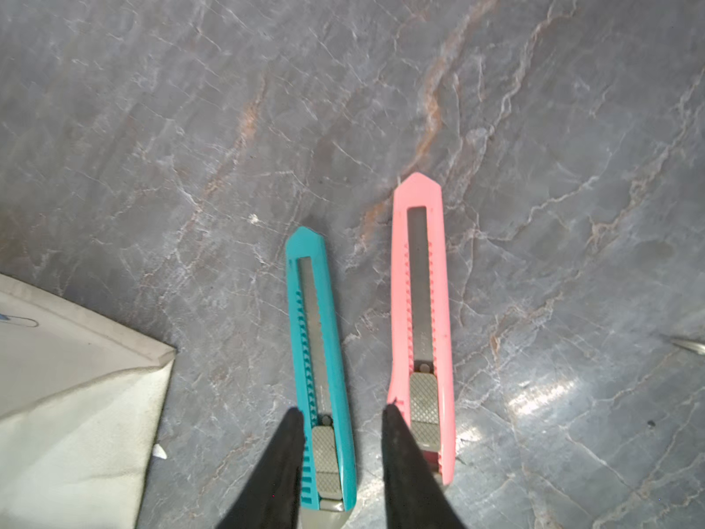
distance camera pixel (x=506, y=437)
Report lengths in millimetres. Just the number.
155
Pixel (x=256, y=51) nearer to the lens than pixel (x=643, y=419)? Write 1 for yes and 0 for no.
0
How far away from the viewer does pixel (x=562, y=481) sit (millimetres)? Just the number.
150
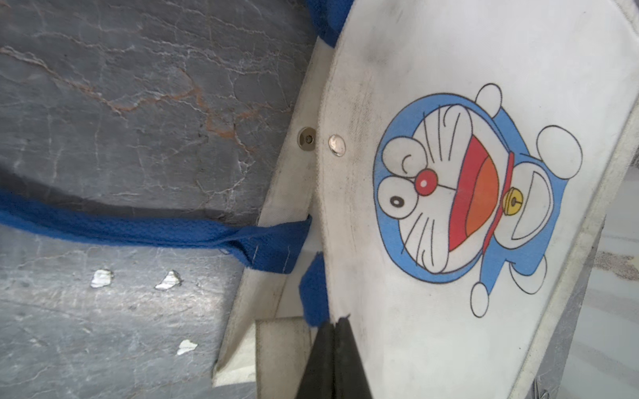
distance camera pixel (x=232, y=294)
Report lengths in millimetres. Just the number.
169
Pixel (x=68, y=80) nearer to the lens than pixel (x=253, y=314)? Write 1 for yes and 0 for no.
1
How far away from the viewer does pixel (x=257, y=20) sit (millimetres)? Just the number.
147
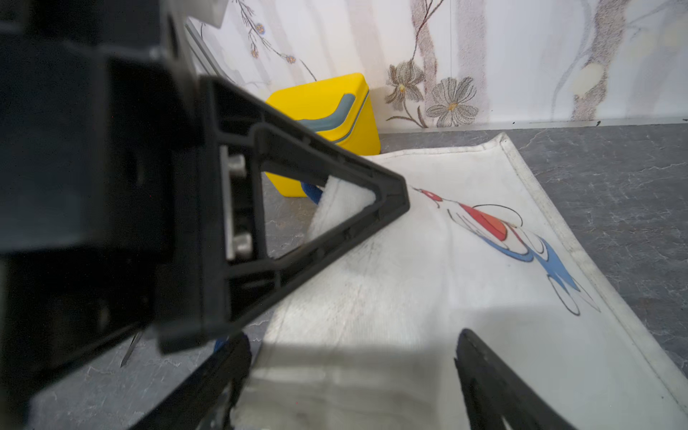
distance camera pixel (x=545, y=47)
Report lengths in millimetres. Just the number.
385
Pixel (x=249, y=97) nearer to the lens than pixel (x=394, y=216)? Write 1 for yes and 0 for no.
1
How far away from the viewer does pixel (x=541, y=70) sit (millimetres)? Just the number.
407
